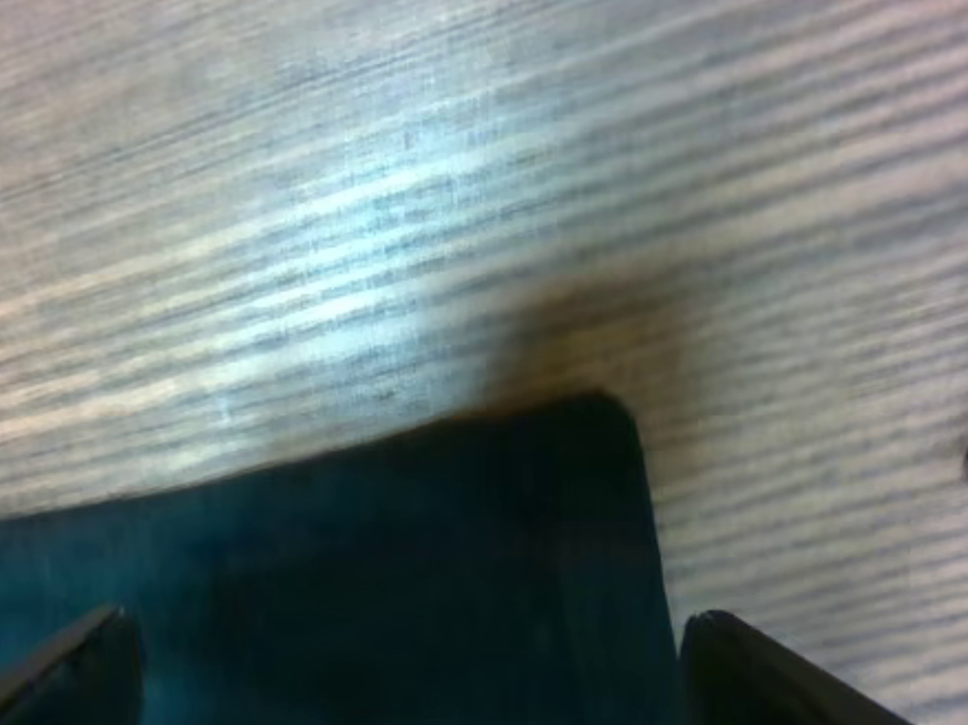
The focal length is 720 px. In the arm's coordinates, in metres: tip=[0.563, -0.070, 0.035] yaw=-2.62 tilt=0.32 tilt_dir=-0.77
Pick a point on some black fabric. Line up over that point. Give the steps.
Black fabric: at (394, 597)
Going straight down, the gripper lands at: (427, 551)
Gap right in the image ≈ -0.006 m
Gap up in the image ≈ -0.009 m
Image right, in the arm's axes = (cos(yaw), sin(yaw)) = (cos(-2.62), sin(-2.62)) = (-0.867, -0.498)
Image up, in the arm's axes = (-sin(yaw), cos(yaw)) = (0.498, -0.867)
Move = gap right × image right + gap up × image up = -0.006 × (-0.867, -0.498) + (-0.009) × (0.498, -0.867) = (0.001, 0.011) m
New position = tip + move = (0.563, -0.070) + (0.001, 0.011) = (0.564, -0.059) m
Length of the move = √(0.001² + 0.011²) = 0.011 m
Lined up already (within 0.02 m)? 0.011 < 0.02, so yes
